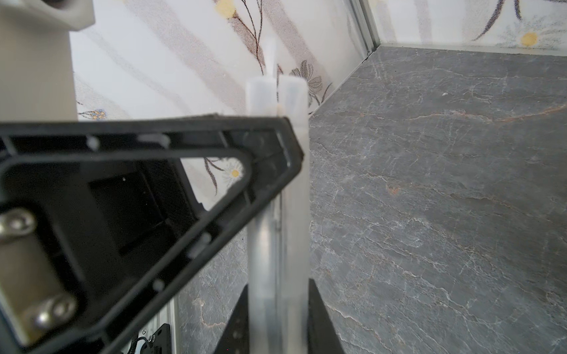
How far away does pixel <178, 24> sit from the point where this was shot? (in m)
around 0.426 m
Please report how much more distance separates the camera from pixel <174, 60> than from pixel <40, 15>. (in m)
around 0.378 m
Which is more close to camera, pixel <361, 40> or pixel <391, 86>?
pixel <391, 86>
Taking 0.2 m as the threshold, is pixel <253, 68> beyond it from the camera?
yes
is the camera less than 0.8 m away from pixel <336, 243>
yes
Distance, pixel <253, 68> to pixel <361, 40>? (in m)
around 0.297 m
